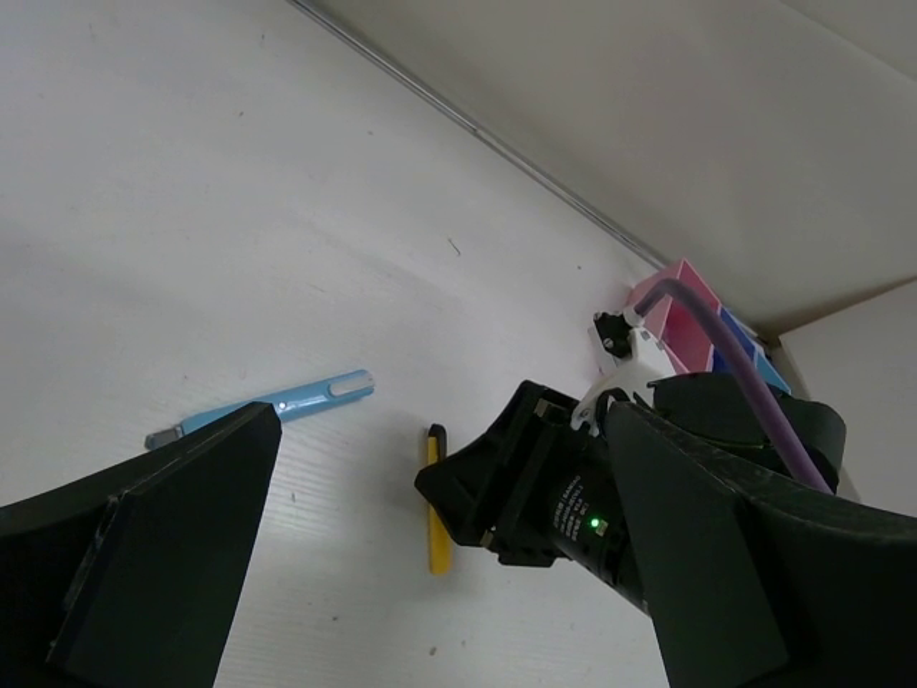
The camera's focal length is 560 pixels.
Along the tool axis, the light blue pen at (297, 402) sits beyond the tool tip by 0.11 m.
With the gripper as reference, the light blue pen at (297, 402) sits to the left.
